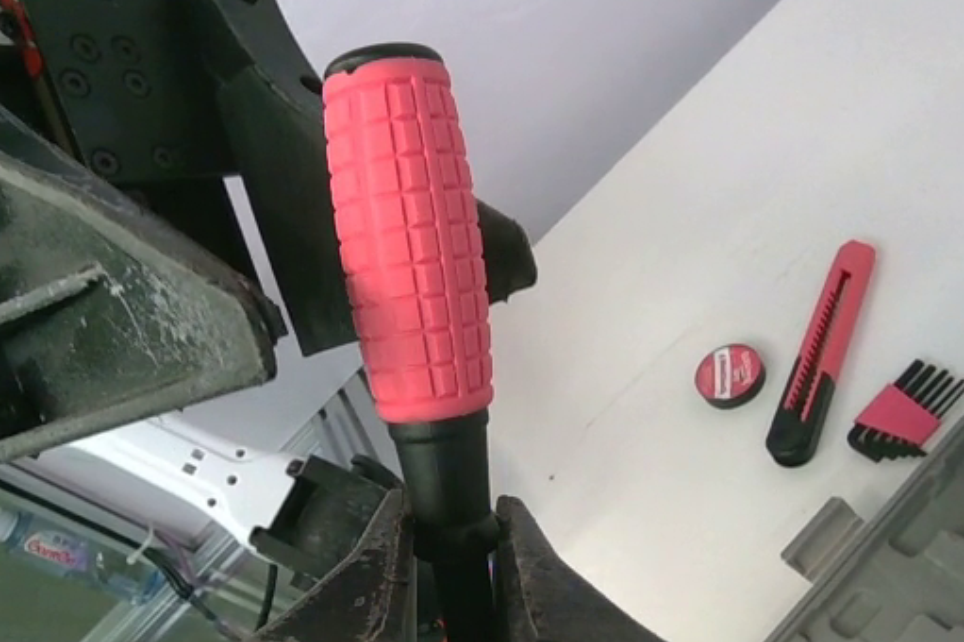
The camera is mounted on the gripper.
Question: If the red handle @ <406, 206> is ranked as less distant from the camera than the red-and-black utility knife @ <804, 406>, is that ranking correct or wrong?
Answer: correct

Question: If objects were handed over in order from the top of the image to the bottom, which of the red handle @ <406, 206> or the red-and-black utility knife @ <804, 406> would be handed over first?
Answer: the red handle

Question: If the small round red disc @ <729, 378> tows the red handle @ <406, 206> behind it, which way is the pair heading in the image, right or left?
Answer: right

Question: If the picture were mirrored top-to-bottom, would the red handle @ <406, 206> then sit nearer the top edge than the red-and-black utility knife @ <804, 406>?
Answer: no

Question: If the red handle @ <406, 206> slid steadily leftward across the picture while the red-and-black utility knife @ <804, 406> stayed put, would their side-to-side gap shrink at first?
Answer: no

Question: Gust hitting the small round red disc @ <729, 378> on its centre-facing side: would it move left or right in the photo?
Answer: right

